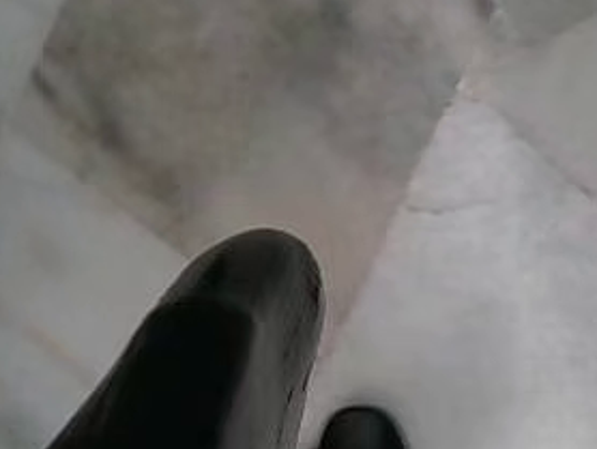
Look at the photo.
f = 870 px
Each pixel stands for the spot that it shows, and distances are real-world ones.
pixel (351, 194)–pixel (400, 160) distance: 4 centimetres
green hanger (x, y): not in frame
